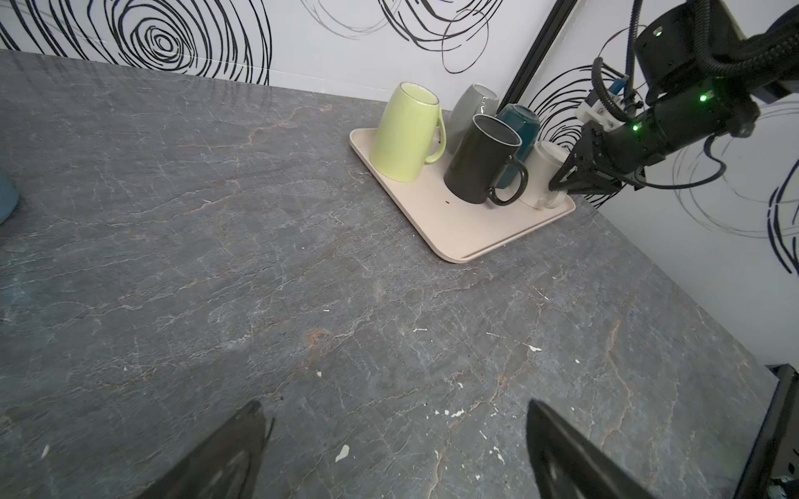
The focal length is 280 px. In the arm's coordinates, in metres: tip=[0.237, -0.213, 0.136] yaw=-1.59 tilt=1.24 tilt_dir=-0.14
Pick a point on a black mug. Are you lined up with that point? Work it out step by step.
Black mug: pixel (489, 144)
Going straight down, the gripper lands at: (329, 469)
Error right in the image ≈ 0.147 m
Error up in the image ≈ 0.334 m
Image right, in the arm's axes = (cos(yaw), sin(yaw)) = (cos(-1.59), sin(-1.59)) = (-0.019, -1.000)
Image up, in the arm's axes = (-sin(yaw), cos(yaw)) = (1.000, -0.019)
Move = error right * image right + error up * image up = 0.147 * (-0.019, -1.000) + 0.334 * (1.000, -0.019) = (0.331, -0.153) m
Goal = tip + move = (0.237, -0.213) + (0.331, -0.153) = (0.568, -0.366) m
Distance to move = sqrt(0.331^2 + (-0.153)^2) = 0.365 m
Lined up (within 0.02 m)? 0.365 >= 0.02, so no
